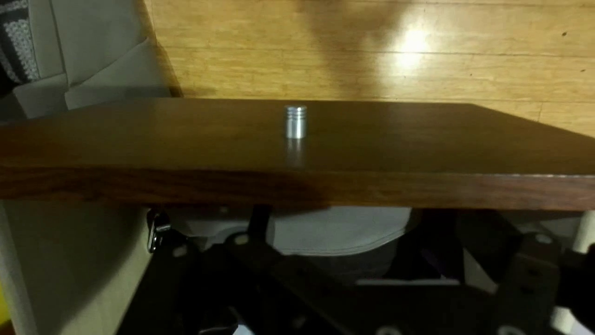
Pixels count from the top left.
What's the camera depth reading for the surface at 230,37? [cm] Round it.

102

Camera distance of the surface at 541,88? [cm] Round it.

108

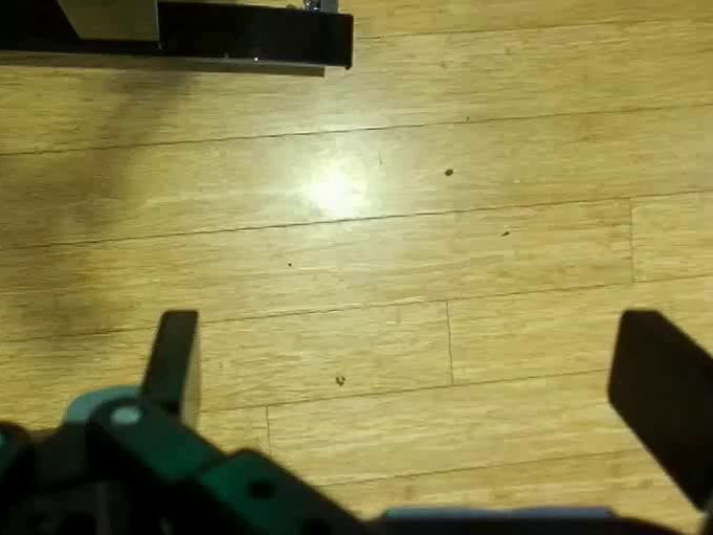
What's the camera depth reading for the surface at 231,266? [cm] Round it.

116

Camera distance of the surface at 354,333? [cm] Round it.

122

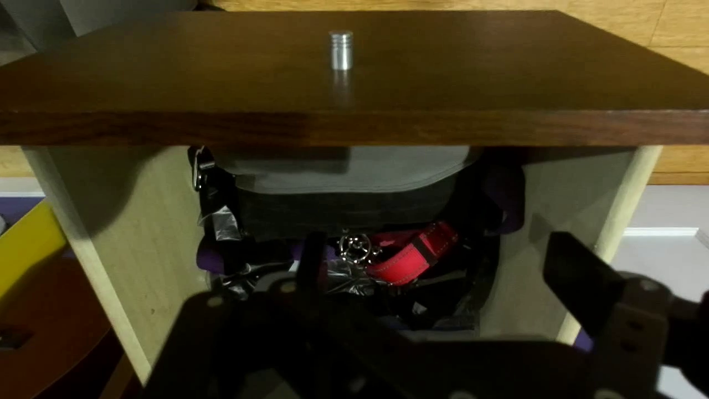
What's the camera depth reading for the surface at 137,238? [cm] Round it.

27

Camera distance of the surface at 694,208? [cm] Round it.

123

